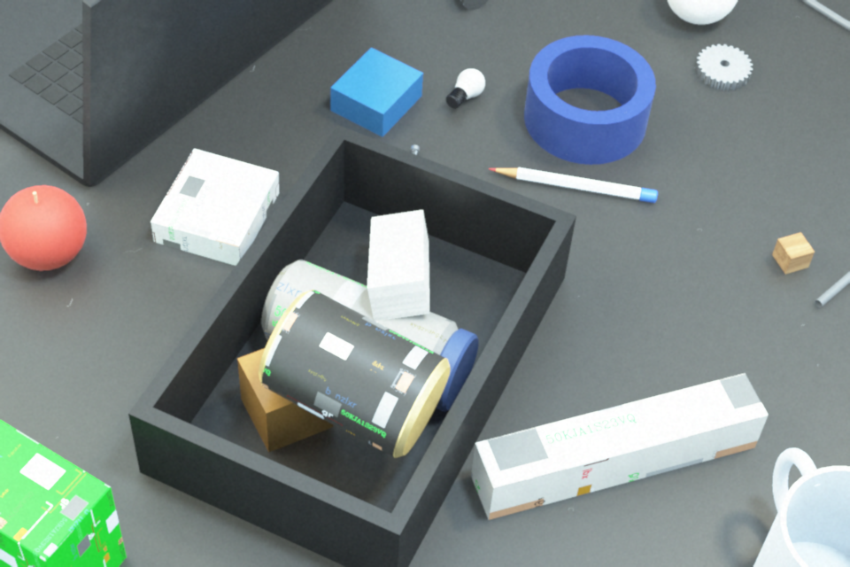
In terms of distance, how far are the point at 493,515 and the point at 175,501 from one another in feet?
0.722

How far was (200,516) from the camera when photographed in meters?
1.040

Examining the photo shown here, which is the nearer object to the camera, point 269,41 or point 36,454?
point 36,454

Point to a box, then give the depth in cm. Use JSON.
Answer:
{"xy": [616, 446], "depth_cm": 103.8}

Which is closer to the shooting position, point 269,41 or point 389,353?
point 389,353

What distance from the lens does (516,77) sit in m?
1.322

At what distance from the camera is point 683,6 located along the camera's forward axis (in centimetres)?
134.2

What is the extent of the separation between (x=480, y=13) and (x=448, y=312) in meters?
0.345

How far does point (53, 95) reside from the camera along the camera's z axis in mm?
1265

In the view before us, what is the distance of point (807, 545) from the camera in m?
1.043

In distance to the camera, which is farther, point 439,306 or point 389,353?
point 439,306

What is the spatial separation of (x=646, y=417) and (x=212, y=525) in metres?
0.309

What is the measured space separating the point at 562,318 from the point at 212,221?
0.280 m

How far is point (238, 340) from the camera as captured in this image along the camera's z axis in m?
1.112

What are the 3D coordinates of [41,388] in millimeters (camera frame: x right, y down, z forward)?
(-279, 76, 1099)

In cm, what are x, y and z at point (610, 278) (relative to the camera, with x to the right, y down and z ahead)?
(14.6, -0.4, 118.7)

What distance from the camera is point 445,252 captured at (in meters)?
1.192

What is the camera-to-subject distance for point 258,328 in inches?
44.79
